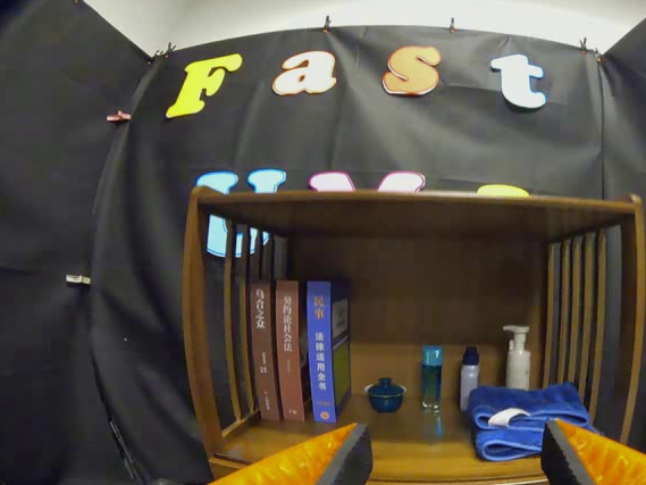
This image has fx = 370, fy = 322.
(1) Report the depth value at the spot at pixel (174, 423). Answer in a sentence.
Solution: Along the camera's viewing axis, the spot at pixel (174, 423) is 120.3 centimetres out.
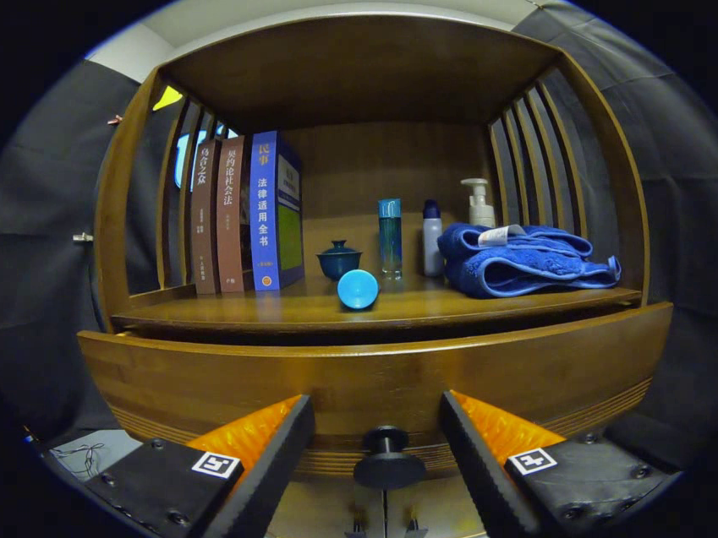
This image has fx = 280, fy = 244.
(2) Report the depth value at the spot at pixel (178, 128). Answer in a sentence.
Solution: Along the camera's viewing axis, the spot at pixel (178, 128) is 28.6 centimetres out.
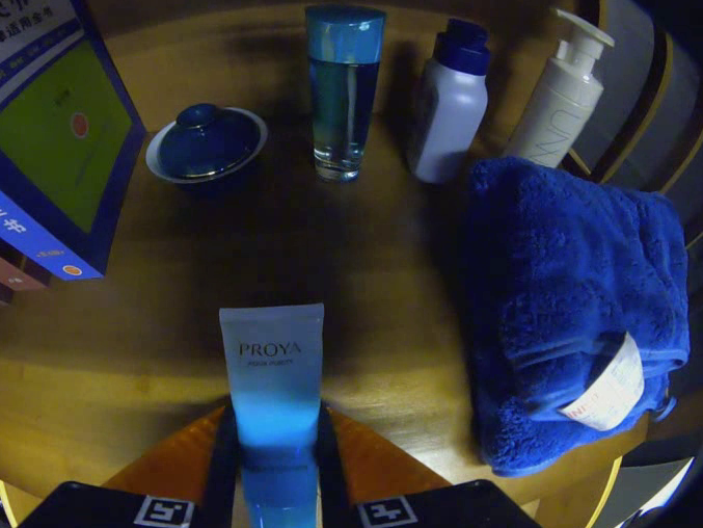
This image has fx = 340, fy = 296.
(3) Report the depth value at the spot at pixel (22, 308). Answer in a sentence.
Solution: Along the camera's viewing axis, the spot at pixel (22, 308) is 15.4 centimetres out.
